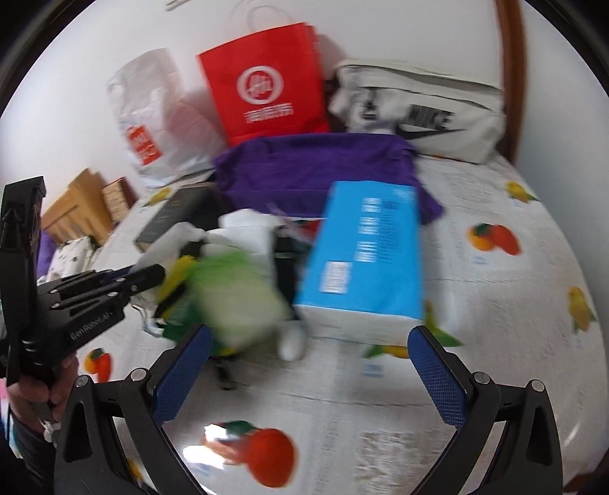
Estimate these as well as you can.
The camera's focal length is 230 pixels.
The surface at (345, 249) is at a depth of 7.1 in.
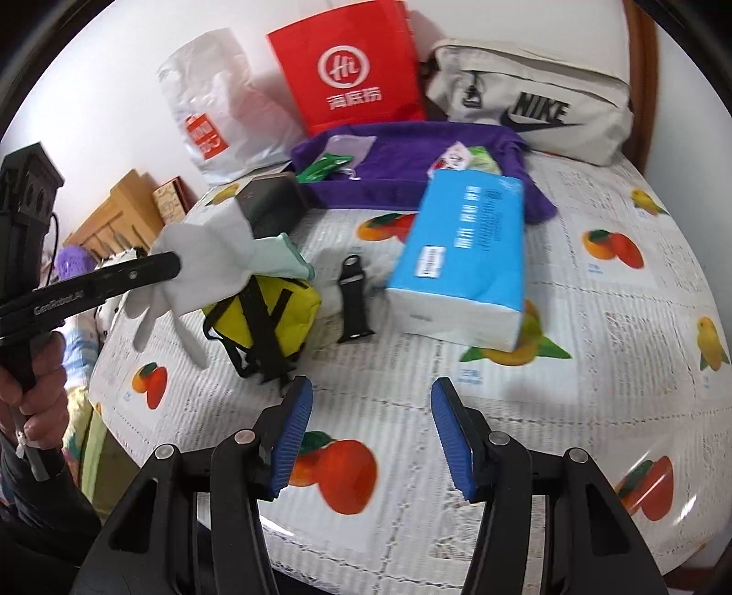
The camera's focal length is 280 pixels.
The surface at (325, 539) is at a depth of 5.6 in.
